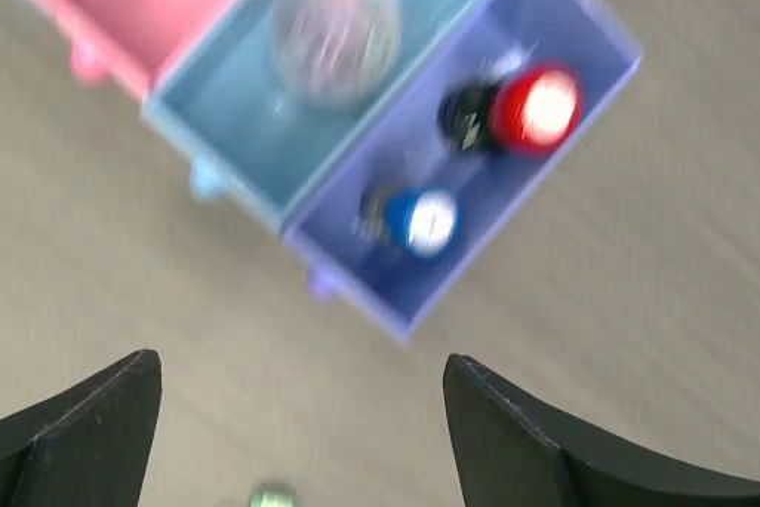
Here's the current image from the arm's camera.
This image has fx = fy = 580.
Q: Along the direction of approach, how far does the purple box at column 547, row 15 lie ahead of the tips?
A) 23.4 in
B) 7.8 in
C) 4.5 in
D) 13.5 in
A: B)
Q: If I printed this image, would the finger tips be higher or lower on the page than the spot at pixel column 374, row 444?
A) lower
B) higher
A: B)
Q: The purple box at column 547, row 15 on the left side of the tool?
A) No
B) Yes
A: A)
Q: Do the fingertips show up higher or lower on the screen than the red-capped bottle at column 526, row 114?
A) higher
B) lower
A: B)
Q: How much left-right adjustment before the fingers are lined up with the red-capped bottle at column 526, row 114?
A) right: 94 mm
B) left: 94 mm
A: A)
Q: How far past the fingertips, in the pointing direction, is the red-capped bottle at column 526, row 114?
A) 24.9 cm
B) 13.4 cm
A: B)
